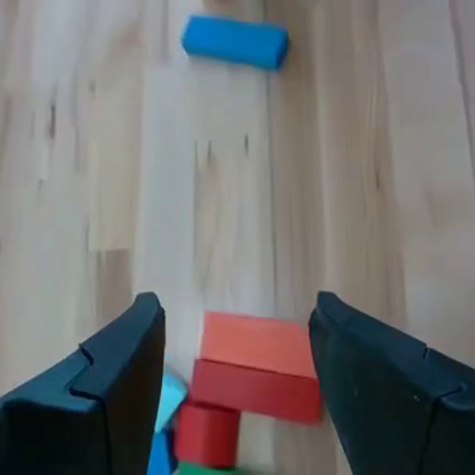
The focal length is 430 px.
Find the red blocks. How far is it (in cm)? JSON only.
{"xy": [257, 363], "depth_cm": 24.6}
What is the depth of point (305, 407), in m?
0.235
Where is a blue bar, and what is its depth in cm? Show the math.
Pixel: (234, 41)
Opposite edges: (183, 30), (287, 51)
Span in the image = sqrt((287 - 183)^2 + (51 - 30)^2) = 106 px
Real span: about 7.9 cm
Distance from the camera = focal length * real span / span in the image = 430 * 7.9 / 106 = 32.0 cm
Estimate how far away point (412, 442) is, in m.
0.063
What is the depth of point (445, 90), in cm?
26.5
